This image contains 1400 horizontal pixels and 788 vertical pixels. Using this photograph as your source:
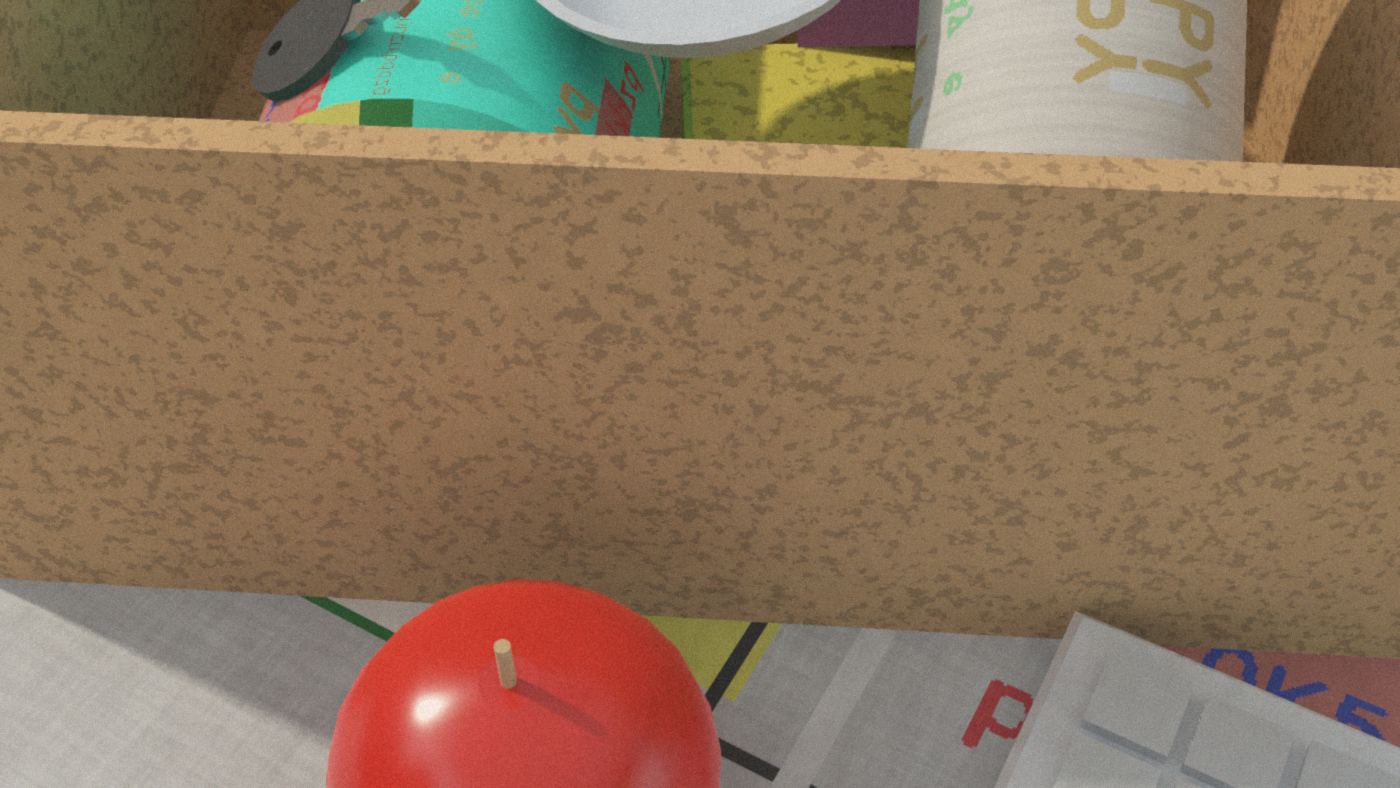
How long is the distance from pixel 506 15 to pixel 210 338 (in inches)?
3.69

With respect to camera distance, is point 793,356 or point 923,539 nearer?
point 793,356

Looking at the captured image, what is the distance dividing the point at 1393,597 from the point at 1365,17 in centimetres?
13.0

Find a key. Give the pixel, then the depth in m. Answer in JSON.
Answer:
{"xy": [316, 41], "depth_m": 0.300}

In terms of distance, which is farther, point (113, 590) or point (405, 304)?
point (113, 590)

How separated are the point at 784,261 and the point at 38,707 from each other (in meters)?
0.179

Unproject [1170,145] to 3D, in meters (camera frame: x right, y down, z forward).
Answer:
(0.086, -0.045, 0.278)

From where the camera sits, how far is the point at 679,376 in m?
0.260

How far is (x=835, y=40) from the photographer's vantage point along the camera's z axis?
0.369 m

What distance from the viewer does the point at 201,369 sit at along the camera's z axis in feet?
0.877

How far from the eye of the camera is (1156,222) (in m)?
0.227

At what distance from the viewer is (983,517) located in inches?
11.14

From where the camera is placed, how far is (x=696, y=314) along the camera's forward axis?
0.248 metres

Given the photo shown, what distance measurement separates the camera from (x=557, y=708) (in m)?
0.234

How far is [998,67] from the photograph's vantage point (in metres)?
0.287

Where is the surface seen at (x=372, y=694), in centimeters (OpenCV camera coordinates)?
(-5.2, 4.8, 24.3)

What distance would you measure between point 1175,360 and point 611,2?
144 millimetres

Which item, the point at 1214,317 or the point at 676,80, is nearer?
the point at 1214,317
